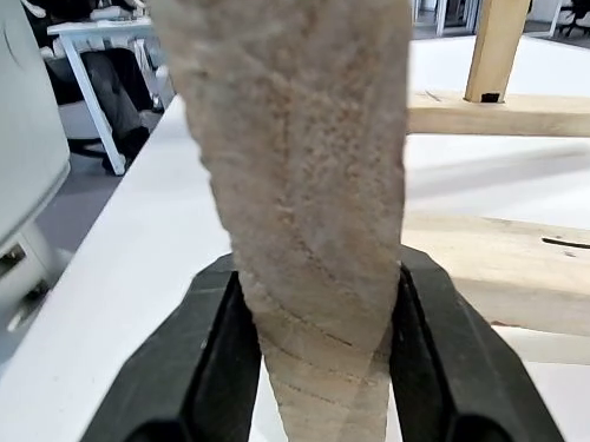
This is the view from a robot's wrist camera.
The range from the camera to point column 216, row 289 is 2.7 inches.
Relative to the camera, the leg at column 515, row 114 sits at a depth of 10.6 inches.
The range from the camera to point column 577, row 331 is 4.6 inches.
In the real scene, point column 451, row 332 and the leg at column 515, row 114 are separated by 10.7 inches, point to point.
